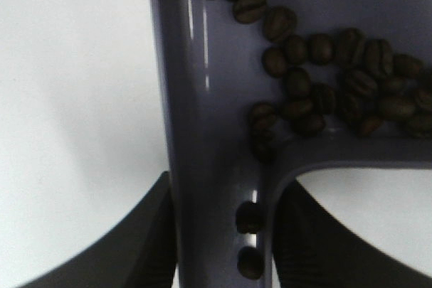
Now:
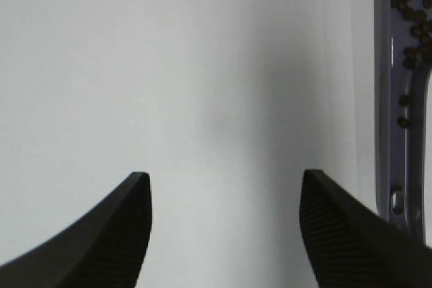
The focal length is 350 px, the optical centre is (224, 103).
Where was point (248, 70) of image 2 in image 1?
out of view
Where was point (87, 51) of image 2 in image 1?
out of view
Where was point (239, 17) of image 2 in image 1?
out of view
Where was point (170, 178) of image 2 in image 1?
out of view
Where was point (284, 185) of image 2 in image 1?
out of view
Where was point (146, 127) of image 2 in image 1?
out of view
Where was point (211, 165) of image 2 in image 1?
out of view
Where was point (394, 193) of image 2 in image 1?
out of view
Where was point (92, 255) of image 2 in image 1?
on the gripper
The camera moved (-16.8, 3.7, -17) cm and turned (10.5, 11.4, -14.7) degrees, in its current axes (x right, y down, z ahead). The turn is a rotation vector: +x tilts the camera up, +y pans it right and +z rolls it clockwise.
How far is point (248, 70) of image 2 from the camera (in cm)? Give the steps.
In image 1: out of view, so can't triangulate
Depth by eye ≈ 29.5 cm
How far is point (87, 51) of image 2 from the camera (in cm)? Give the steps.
In image 1: out of view, so can't triangulate
Depth by eye ≈ 30.5 cm
